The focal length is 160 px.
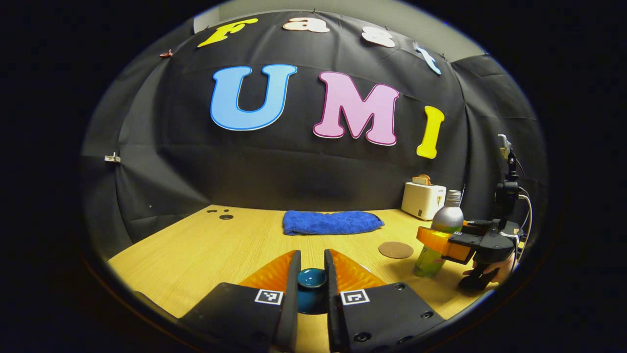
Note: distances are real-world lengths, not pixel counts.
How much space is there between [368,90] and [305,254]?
0.696 metres

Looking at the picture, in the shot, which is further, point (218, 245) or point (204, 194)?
point (204, 194)

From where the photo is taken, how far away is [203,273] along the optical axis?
182 millimetres

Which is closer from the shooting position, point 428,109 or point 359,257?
point 359,257

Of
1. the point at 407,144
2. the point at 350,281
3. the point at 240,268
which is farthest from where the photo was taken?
the point at 407,144

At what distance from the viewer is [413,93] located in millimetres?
541

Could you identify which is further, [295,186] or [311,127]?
[295,186]

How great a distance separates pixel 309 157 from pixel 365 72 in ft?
1.674

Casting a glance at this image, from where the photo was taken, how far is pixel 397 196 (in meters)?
0.667

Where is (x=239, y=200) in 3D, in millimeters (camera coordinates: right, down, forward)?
(-299, 88, 592)

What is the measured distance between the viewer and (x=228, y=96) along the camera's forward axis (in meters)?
0.435

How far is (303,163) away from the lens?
571 mm

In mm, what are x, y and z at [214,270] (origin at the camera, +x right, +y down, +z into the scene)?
(-180, 188, 203)

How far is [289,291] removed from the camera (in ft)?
0.212

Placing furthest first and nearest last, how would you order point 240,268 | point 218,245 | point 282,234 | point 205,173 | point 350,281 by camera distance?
point 205,173
point 282,234
point 218,245
point 240,268
point 350,281

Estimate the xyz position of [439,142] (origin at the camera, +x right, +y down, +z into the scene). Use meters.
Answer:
(0.678, -0.235, 0.606)

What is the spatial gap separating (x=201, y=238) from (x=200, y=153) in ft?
1.207

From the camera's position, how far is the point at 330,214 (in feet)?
2.040

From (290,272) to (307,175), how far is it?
0.506 meters

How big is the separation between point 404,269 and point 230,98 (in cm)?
76.2

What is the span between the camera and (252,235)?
0.398 m

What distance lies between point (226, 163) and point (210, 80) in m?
0.408

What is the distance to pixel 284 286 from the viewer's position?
0.072 metres
